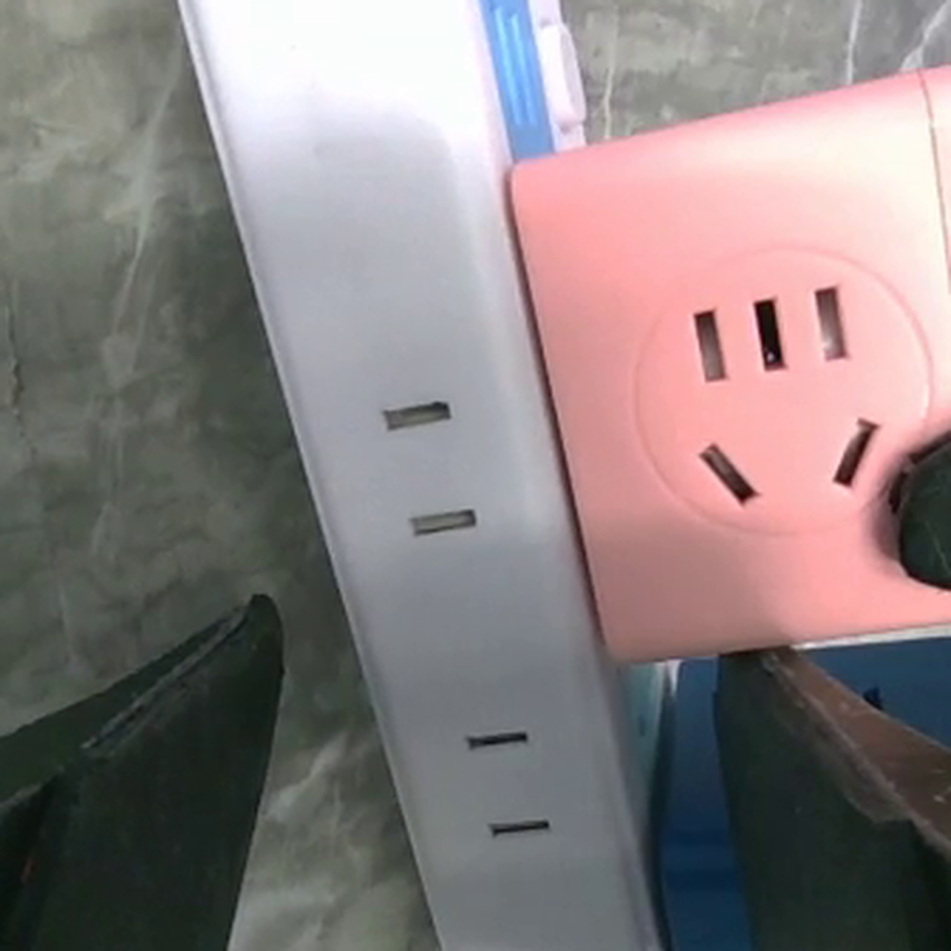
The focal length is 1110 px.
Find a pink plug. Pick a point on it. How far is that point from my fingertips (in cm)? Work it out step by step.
Where the fingertips would meet: pixel (495, 637), depth ≈ 14.9 cm
Pink plug: pixel (785, 292), depth ≈ 11.2 cm
Forward = object depth - fingertip depth = 11.2 - 14.9 = -3.7 cm
Right of the fingertips ≈ 3.1 cm
Down from the fingertips ≈ -3.9 cm
Distance = √(forward² + right² + down²) = √((-3.7)² + 3.1² + (-3.9)²) = 6.2 cm
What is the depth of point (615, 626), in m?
0.128
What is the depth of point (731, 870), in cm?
13.7
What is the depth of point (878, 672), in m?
0.161
